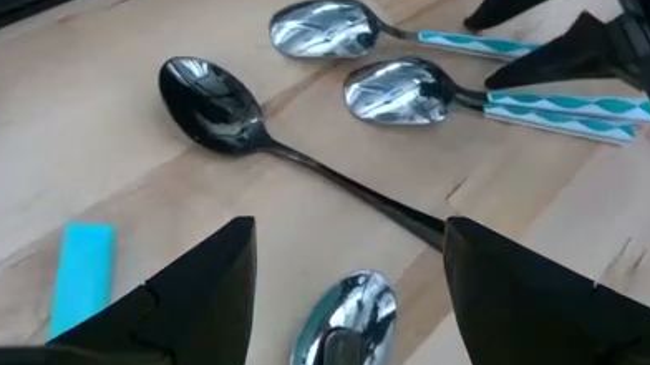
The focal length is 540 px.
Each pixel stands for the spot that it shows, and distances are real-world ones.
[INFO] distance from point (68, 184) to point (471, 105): 20.8 cm
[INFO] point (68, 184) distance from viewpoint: 21.5 cm
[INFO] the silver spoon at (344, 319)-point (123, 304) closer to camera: point (123, 304)
